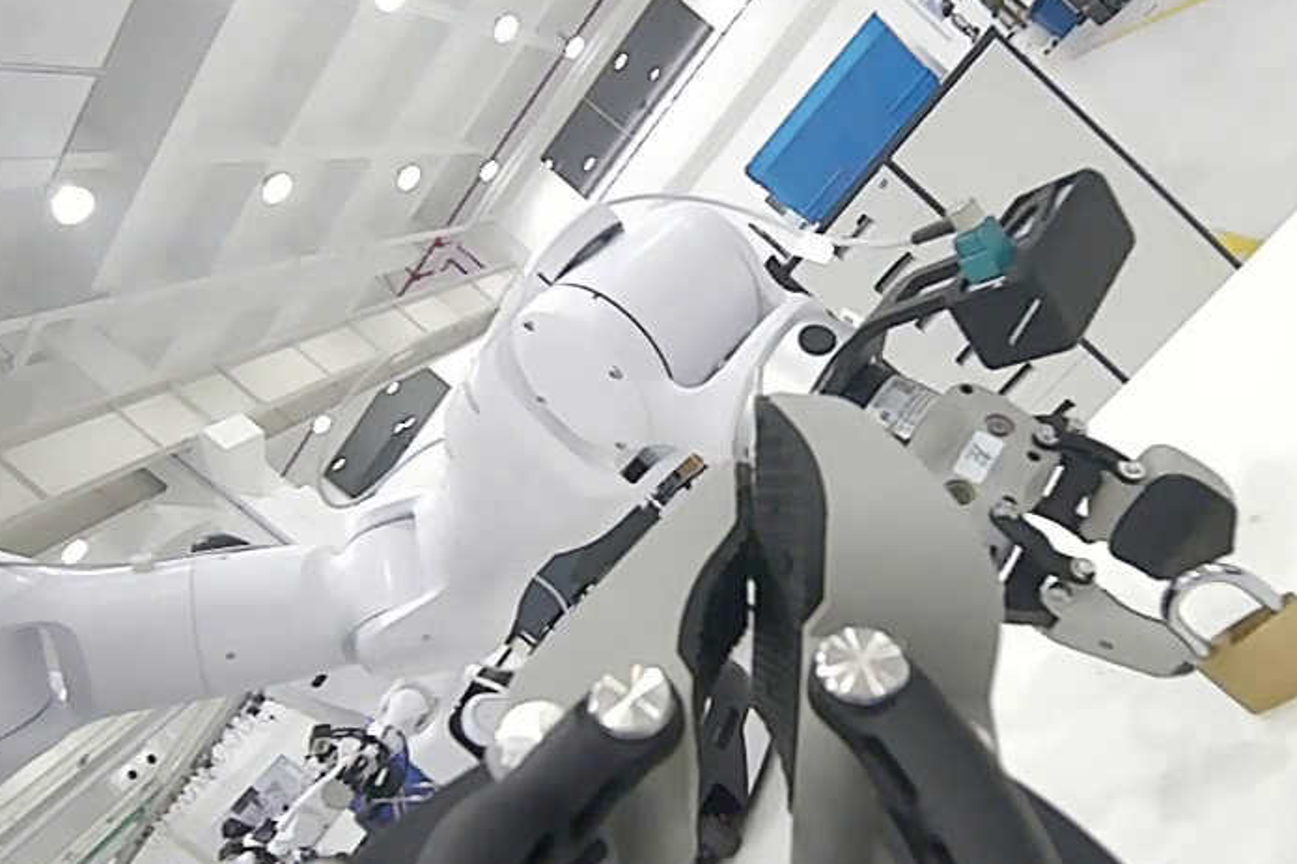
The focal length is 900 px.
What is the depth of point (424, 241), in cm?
628.0
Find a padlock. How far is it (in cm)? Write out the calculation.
Position in the image: (1264, 661)
Edge pixels: (1214, 681), (1282, 595)
Apparent span = √((1282 - 1214)² + (681 - 595)²) = 110 px
Real span ≈ 3.9 cm
Distance from the camera = focal length · real span / apparent span = 900 · 3.9 / 110 = 31.9 cm
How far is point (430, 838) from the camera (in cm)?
7.8
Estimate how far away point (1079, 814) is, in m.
0.369
